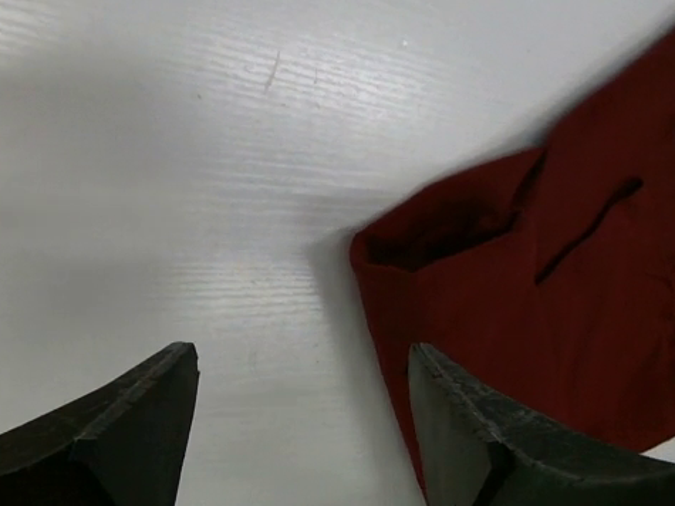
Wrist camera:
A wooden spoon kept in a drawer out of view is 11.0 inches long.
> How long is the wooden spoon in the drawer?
11.0 inches
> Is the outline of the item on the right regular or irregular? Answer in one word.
Irregular
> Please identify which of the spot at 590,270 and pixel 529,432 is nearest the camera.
Pixel 529,432
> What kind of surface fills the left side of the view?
A smooth, whitish tabletop
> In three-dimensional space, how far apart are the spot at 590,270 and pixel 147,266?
0.229 m
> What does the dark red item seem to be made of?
Soft fabric
